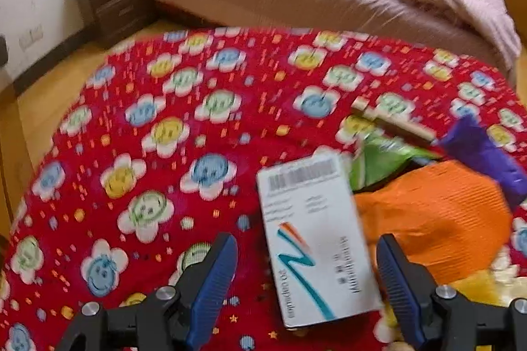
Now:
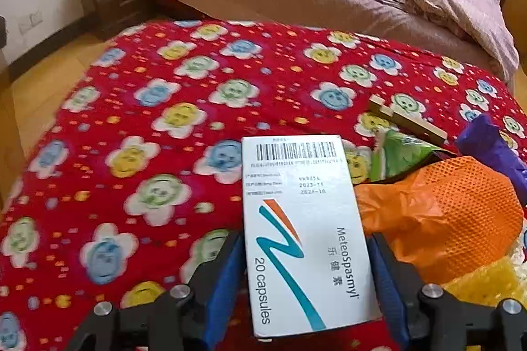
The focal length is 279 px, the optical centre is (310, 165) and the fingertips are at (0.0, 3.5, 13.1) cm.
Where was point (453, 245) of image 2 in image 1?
[434, 255]
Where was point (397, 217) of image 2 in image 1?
[373, 229]
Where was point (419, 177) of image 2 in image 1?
[398, 185]
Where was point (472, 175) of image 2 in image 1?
[454, 181]
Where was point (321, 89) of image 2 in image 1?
[304, 96]
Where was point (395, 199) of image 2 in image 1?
[371, 210]
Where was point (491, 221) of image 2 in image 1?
[476, 227]
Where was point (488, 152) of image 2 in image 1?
[475, 154]
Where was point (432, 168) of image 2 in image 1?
[411, 175]
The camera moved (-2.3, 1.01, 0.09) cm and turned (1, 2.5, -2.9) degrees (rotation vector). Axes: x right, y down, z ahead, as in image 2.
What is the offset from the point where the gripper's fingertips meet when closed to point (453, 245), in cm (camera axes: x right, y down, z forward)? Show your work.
In image 1: (434, 255)
Lens distortion: too large to triangulate
Depth by eye ~ 13.5 cm
Right of the camera ~ 7.9 cm
Down from the camera ~ 4.4 cm
From the fingertips = (right, down, depth) - fingertips = (7.9, 4.4, 13.5) - (0.0, 3.5, 13.1) = (7.9, 0.9, 0.4) cm
Is that point where the fingertips would close? no
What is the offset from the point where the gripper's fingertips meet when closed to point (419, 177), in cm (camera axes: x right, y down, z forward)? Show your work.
In image 1: (398, 185)
Lens distortion: too large to triangulate
Depth by eye ~ 16.1 cm
Right of the camera ~ 6.6 cm
Down from the camera ~ 0.7 cm
From the fingertips = (right, down, depth) - fingertips = (6.6, 0.7, 16.1) - (0.0, 3.5, 13.1) = (6.6, -2.8, 3.0) cm
Is that point where the fingertips would close? no
